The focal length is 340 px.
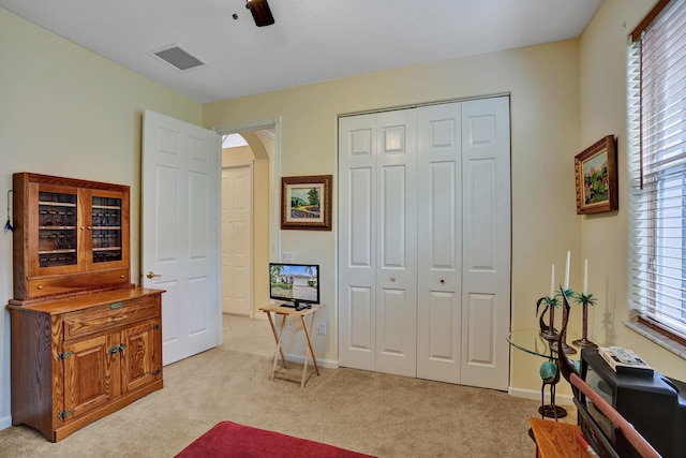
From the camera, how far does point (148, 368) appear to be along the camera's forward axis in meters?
2.66

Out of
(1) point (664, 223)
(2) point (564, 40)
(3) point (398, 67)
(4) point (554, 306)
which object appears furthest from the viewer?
(3) point (398, 67)

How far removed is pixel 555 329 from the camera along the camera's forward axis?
2.30 m

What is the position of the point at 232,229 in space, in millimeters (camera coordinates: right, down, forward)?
(-1755, 0, 5348)

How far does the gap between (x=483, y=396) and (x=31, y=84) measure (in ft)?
13.4

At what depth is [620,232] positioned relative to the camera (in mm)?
1955

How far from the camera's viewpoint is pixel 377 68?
9.98 feet

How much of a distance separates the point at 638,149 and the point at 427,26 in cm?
154

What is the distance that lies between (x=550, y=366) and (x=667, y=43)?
5.69 ft

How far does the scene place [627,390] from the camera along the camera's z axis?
0.93m

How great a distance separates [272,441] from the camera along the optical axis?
4.76 ft

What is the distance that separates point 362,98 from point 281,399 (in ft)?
8.79

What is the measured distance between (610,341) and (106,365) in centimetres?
330

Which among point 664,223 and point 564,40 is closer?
point 664,223

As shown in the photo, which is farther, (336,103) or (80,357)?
(336,103)

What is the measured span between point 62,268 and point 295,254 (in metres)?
1.83

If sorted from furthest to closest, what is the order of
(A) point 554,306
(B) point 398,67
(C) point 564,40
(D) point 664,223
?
(B) point 398,67 → (C) point 564,40 → (A) point 554,306 → (D) point 664,223

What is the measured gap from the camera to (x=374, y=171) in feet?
10.2

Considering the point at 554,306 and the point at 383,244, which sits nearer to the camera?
the point at 554,306

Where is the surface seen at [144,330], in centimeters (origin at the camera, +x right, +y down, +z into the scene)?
(-155, 79, 264)

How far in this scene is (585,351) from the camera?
1204mm

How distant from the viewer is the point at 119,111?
3.02 metres

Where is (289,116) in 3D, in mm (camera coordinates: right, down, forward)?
(-539, -1143, 3434)
